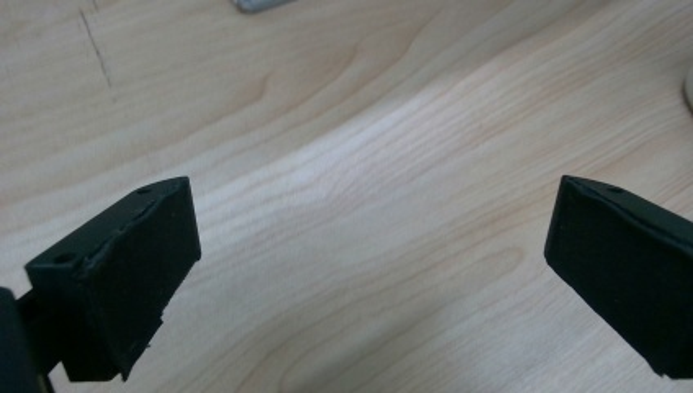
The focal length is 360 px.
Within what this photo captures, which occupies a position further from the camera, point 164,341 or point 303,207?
point 303,207

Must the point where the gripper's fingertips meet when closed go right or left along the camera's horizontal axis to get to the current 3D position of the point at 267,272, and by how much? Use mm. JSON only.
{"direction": "left", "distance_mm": 40}

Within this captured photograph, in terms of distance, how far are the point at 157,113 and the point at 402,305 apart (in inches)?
5.41

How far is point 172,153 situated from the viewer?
155 millimetres

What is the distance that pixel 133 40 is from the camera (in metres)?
0.182

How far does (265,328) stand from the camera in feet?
0.415

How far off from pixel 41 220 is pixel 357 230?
4.93 inches

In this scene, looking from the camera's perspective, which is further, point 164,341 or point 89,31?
point 89,31

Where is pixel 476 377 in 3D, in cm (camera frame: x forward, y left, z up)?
(12.3, -4.6, -6.3)

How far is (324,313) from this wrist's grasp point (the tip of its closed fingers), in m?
0.044

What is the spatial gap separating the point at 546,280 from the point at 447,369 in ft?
0.177

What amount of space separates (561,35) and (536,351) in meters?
0.174

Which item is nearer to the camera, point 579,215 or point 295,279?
point 579,215

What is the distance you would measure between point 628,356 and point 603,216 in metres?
0.094

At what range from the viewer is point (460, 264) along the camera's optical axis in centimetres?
14.0

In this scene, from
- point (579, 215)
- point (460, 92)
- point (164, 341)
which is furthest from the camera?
point (460, 92)

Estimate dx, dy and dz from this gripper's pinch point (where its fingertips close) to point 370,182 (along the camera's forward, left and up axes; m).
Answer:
(0.041, 0.000, 0.012)

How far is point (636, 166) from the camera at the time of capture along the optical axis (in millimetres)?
164

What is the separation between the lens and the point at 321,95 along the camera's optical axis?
17.2cm

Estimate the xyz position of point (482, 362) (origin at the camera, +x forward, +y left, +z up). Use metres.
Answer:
(0.125, -0.049, -0.059)

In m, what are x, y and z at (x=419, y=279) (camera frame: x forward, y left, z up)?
(0.137, -0.029, -0.032)

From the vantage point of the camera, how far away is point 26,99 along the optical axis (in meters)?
0.163

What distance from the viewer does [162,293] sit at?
71 millimetres

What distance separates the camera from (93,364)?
0.190ft

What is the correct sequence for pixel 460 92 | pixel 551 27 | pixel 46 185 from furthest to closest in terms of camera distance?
pixel 551 27 → pixel 460 92 → pixel 46 185

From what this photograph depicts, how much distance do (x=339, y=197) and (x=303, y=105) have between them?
5.1 cm

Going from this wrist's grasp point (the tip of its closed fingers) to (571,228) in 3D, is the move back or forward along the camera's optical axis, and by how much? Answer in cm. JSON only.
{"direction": "back", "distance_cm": 3.4}
